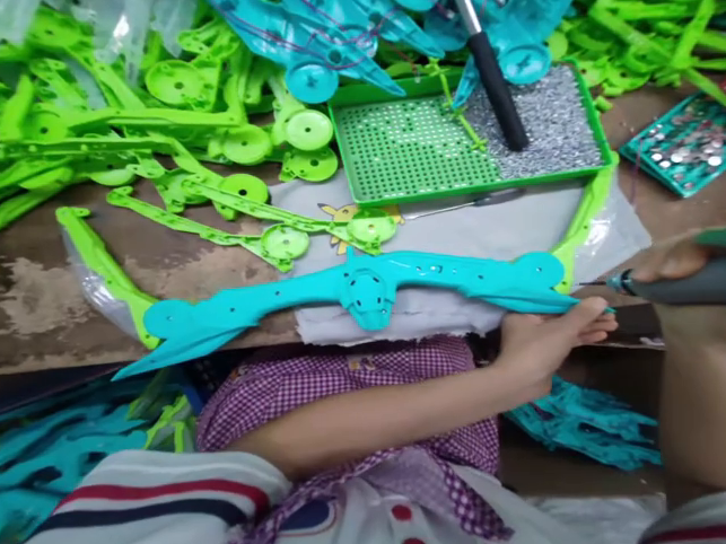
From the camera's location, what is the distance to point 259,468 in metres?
0.254

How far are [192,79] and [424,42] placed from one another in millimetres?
199

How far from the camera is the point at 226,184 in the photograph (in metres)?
0.340

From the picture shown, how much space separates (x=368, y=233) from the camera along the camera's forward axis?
34.3 centimetres

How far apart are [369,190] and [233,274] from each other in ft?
0.565

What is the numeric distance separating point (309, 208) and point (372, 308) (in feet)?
0.471

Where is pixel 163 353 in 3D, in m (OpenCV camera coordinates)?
(-0.173, 0.094, 0.322)

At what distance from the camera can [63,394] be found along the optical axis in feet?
2.765

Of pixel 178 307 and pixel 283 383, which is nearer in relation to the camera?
pixel 178 307

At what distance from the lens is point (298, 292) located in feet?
1.055

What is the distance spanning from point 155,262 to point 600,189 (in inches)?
17.34

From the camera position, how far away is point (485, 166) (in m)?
0.339

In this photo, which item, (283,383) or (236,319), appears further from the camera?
(283,383)

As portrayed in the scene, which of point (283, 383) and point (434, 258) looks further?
point (283, 383)

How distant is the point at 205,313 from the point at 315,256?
0.391 feet

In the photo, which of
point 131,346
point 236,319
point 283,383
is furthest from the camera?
point 283,383

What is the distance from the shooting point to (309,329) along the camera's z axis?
346mm

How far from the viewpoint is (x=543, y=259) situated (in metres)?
0.313

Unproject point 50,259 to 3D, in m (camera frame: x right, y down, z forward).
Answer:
(-0.307, -0.016, 0.366)

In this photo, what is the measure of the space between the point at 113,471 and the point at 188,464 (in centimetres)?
4.3

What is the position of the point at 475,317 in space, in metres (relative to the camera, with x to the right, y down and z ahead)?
(0.109, 0.058, 0.340)

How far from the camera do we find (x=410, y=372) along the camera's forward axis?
441 mm

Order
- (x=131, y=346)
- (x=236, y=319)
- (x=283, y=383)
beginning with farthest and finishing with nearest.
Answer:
(x=283, y=383) → (x=131, y=346) → (x=236, y=319)
